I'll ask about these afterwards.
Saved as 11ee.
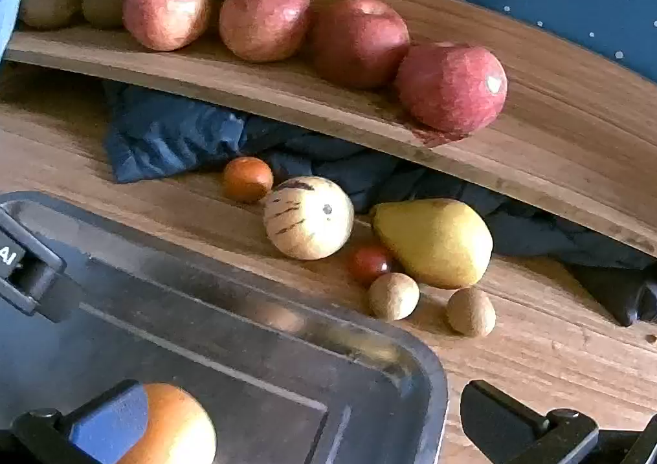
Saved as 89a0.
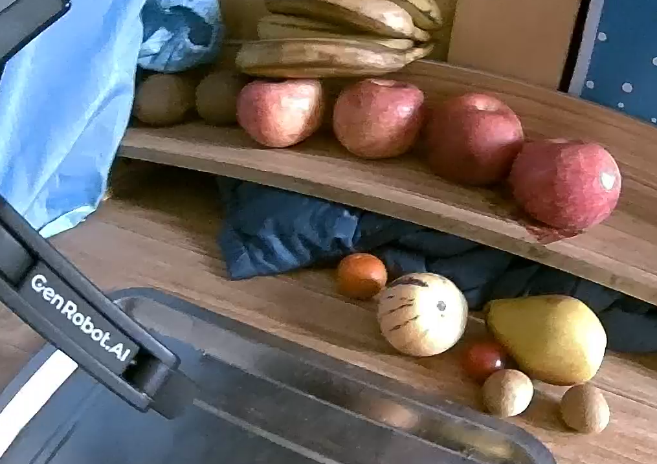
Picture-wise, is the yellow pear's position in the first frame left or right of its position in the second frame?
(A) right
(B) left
(B)
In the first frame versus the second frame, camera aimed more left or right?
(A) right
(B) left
(A)
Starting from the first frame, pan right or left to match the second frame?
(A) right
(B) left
(B)
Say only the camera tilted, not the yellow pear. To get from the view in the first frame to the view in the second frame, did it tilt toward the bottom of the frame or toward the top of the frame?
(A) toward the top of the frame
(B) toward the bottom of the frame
(A)
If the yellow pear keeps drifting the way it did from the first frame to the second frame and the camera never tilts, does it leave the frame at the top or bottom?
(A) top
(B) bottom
(B)
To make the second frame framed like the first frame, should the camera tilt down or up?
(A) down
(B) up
(A)
